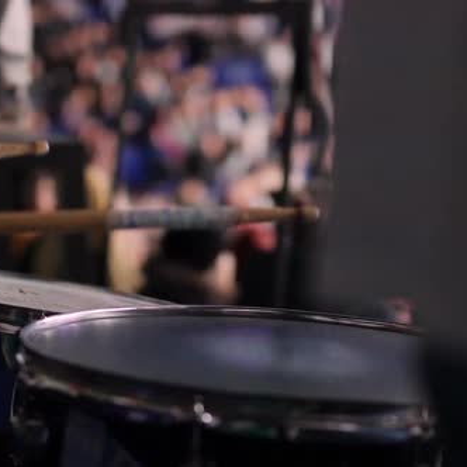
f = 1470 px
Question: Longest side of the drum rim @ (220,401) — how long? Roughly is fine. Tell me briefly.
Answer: The estimated length of the drum rim @ (220,401) is 31 centimeters.

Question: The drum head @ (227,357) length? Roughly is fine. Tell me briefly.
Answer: At full length, the drum head @ (227,357) measures close to 32 centimeters.

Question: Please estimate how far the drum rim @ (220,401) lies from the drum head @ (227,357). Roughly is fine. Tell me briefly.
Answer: The drum rim @ (220,401) and the drum head @ (227,357) are 13 centimeters apart.

